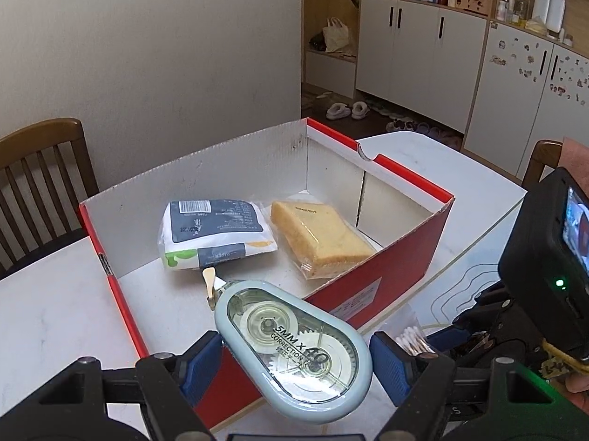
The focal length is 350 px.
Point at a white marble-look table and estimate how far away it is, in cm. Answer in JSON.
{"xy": [20, 325], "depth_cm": 30.0}
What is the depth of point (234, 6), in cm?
90.6
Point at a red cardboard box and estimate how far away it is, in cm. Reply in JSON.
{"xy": [392, 265], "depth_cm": 26.8}
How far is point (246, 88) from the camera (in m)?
1.133
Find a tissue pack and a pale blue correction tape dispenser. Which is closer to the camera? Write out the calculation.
Tissue pack: at (216, 233), depth: about 32.7 cm
Pale blue correction tape dispenser: at (293, 354), depth: about 14.2 cm
Depths: 14.2 < 32.7
Closer to the camera: pale blue correction tape dispenser
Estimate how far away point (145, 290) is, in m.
0.345
